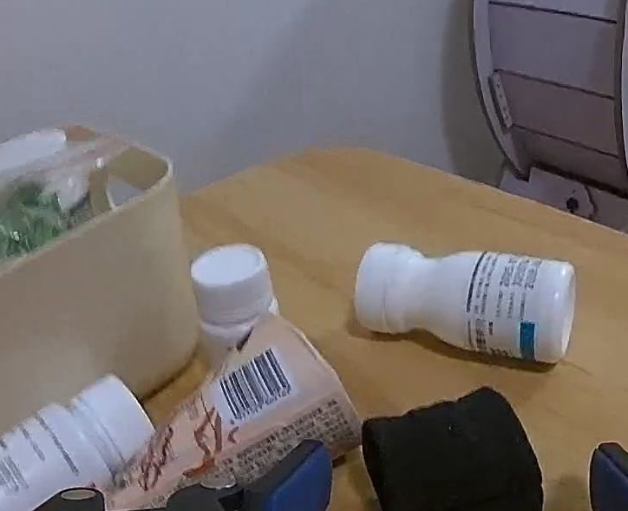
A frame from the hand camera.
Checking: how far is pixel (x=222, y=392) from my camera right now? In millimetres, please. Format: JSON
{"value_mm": 165}
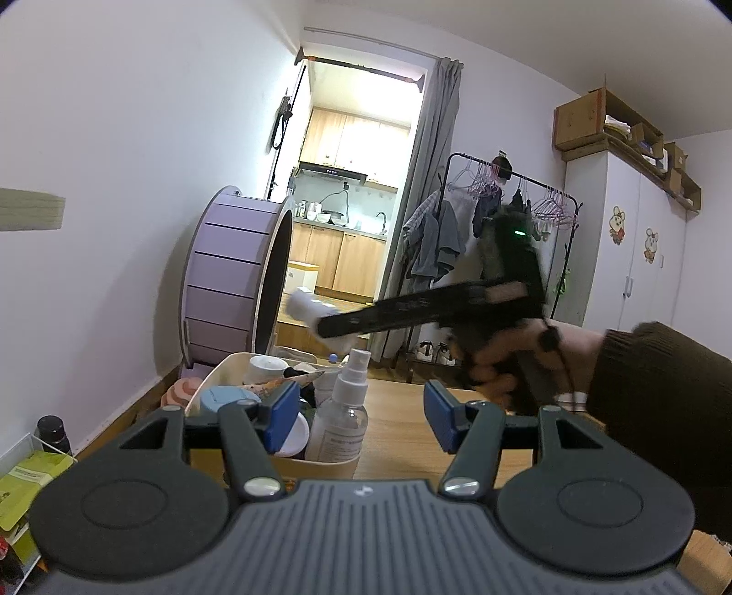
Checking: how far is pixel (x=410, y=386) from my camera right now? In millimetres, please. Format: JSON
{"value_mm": 582}
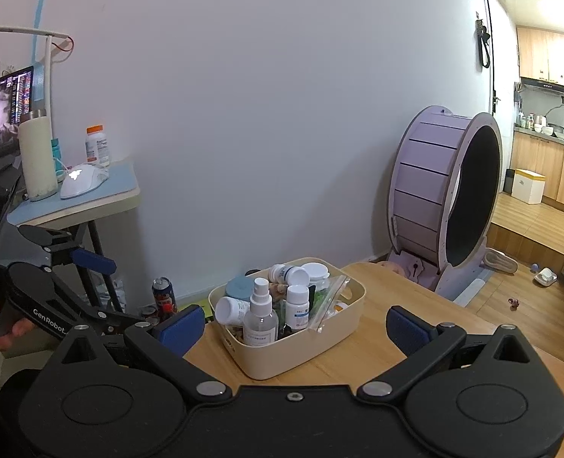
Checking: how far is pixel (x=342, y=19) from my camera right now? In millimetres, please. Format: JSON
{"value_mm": 864}
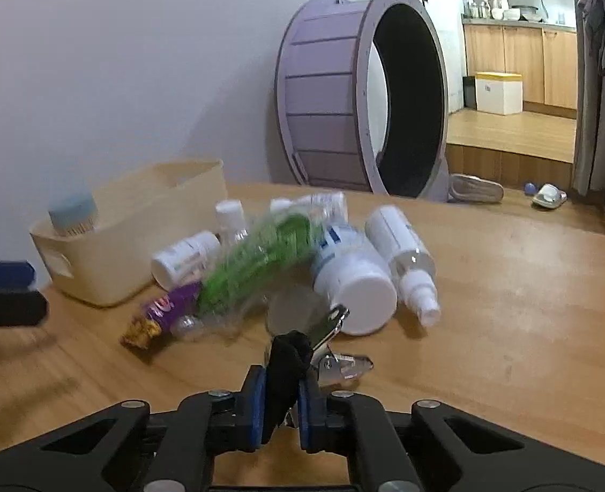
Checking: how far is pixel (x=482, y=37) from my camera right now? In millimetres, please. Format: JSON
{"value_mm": 2811}
